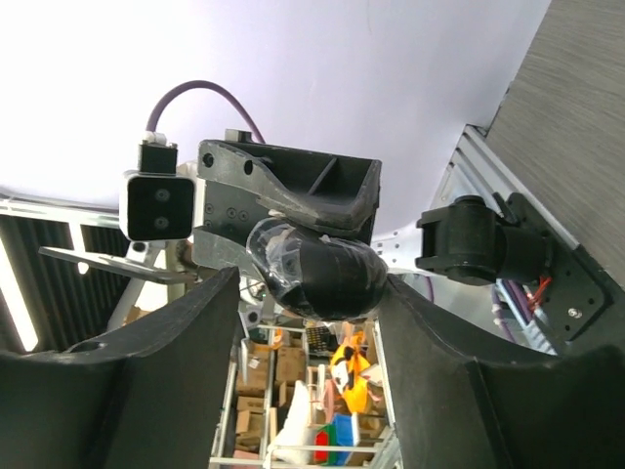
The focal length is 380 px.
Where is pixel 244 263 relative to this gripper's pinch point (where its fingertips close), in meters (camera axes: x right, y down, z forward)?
(-0.033, -0.003, 0.048)

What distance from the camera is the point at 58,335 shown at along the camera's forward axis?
336.6cm

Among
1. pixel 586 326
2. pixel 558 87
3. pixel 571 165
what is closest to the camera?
pixel 586 326

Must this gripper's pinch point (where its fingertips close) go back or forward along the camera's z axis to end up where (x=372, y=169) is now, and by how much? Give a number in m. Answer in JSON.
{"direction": "forward", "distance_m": 0.038}

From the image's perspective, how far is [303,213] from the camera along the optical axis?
0.458ft

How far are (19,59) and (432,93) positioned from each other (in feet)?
2.131

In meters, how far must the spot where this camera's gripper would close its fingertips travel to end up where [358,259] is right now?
0.041

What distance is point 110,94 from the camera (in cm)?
61.5

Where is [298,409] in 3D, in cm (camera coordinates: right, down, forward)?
(-12.1, 134.7, 291.9)

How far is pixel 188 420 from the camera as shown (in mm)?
88

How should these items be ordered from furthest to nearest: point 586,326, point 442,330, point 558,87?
point 558,87
point 586,326
point 442,330

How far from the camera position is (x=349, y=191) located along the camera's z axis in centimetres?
19.3

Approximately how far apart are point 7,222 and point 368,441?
2.722 metres

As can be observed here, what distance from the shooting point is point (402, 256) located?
17.44 inches

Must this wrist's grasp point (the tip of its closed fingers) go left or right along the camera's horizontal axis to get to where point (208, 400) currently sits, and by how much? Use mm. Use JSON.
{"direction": "left", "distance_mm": 26}

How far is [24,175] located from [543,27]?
876 mm

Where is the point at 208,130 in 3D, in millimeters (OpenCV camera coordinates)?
(-183, -179, 660)

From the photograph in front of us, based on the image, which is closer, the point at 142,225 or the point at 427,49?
the point at 142,225

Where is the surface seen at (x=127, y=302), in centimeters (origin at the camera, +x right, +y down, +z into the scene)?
(-215.4, 78.9, 438.8)

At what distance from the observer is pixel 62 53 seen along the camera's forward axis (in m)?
0.574

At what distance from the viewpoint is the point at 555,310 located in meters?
0.405

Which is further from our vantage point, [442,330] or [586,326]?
[586,326]

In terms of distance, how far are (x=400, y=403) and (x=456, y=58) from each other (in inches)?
24.69

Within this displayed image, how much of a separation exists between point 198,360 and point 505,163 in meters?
0.553

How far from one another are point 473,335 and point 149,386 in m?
0.065

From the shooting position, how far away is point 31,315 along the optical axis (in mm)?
2924
